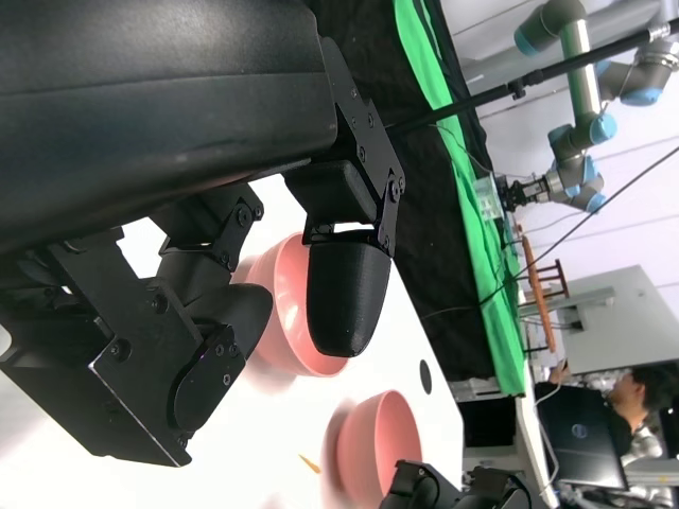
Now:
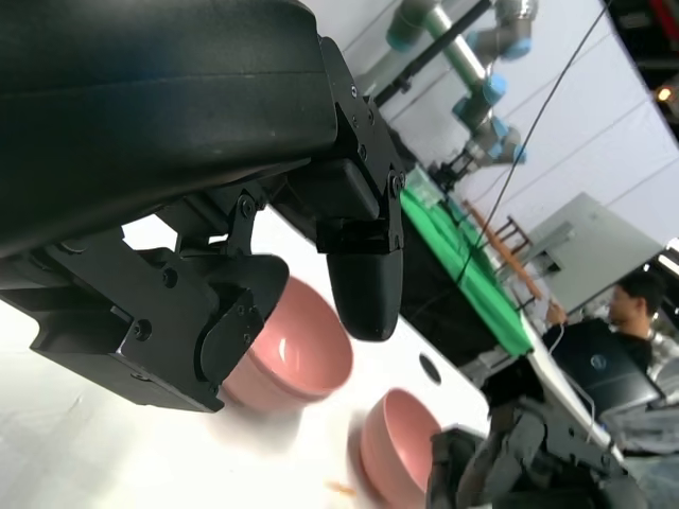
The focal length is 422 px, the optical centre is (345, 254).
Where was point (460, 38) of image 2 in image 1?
[591, 64]
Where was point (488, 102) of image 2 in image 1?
[591, 139]
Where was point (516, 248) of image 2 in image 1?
[550, 293]
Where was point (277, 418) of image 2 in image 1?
[277, 373]
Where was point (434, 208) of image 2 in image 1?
[489, 222]
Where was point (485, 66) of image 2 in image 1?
[601, 101]
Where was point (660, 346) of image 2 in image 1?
[642, 439]
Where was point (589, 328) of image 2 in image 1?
[584, 395]
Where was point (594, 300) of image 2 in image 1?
[602, 373]
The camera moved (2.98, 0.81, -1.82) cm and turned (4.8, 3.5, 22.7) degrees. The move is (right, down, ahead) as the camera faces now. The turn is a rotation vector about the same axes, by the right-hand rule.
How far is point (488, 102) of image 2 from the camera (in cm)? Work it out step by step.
Match in image 1: (591, 139)
Lens distortion: small
Without the rotation = (591, 139) rotated by (-4.8, -3.5, -22.7) degrees = (500, 102)
Shift in x = 500 - 488 = 12 px
Pixels from centre = 500 - 345 = 155 px
Depth = (focal length * move right - pixels from centre * move ahead) / shift = (422 * 2.98 - 155 * (-1.82)) / 12 = (1257.56 - (-282.1)) / 12 = 1539.66 / 12 = 128.3 cm
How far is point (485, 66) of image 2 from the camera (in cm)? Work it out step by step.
Match in image 1: (601, 101)
Lens distortion: small
Without the rotation = (601, 101) rotated by (-4.8, -3.5, -22.7) degrees = (493, 67)
Shift in x = 493 - 485 = 8 px, too small to triangulate
Depth ~ 173.6 cm
